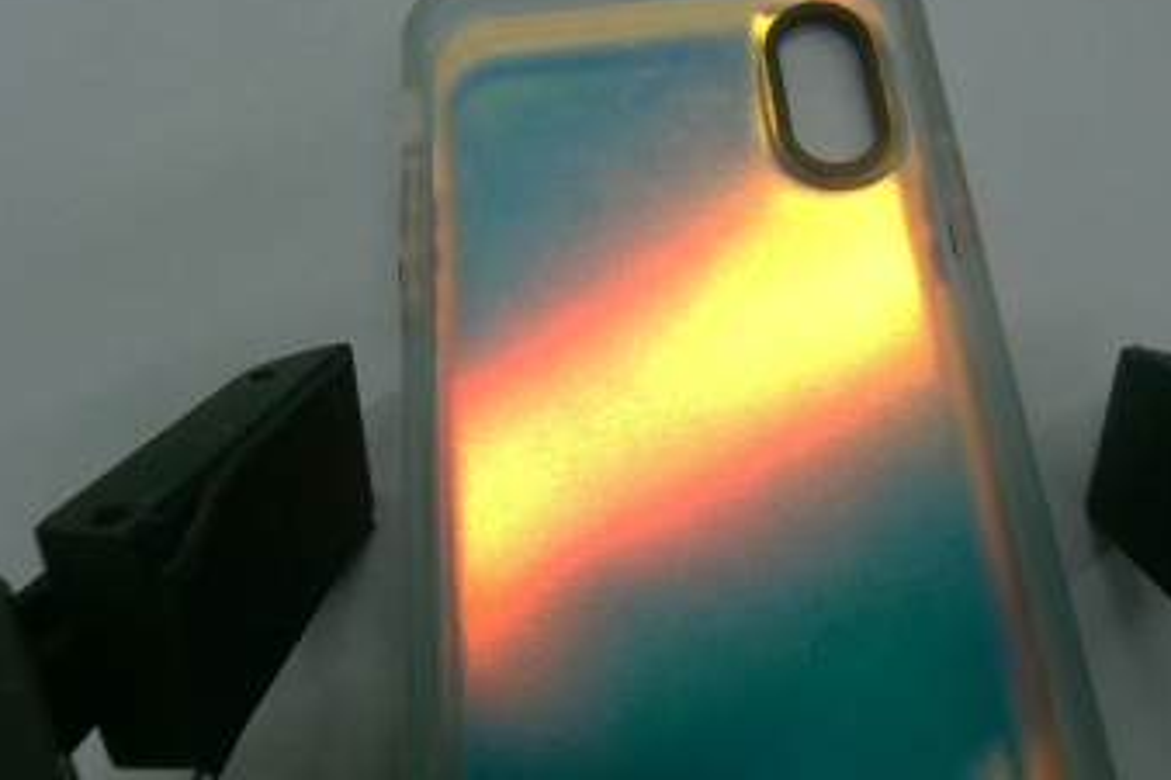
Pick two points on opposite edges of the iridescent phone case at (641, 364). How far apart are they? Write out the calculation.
Physical span ≈ 8.2 cm
Edges: (403, 364), (1009, 364)
Span in pixels = 1009 - 403 = 606 px
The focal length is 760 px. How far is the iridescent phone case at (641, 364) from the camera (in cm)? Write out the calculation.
Depth = focal length * physical span / span in pixels = 760 * 8.2 / 606 = 10.3 cm
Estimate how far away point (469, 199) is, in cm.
11.0
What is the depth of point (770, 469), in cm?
9.7
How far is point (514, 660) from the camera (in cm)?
9.1
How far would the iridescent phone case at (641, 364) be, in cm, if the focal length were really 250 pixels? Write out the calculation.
Depth = focal length * physical span / span in pixels = 250 * 8.2 / 606 = 3.4 cm
